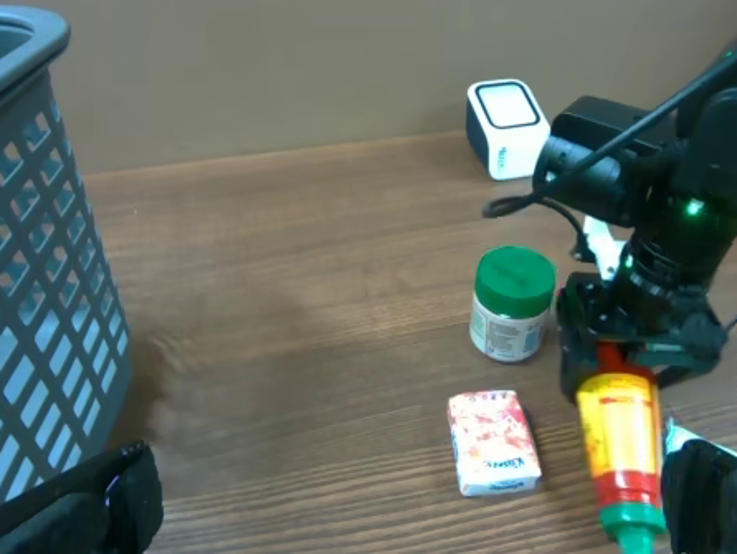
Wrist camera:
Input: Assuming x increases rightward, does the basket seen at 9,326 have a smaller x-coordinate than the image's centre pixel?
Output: yes
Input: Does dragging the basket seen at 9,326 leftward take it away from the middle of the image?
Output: yes
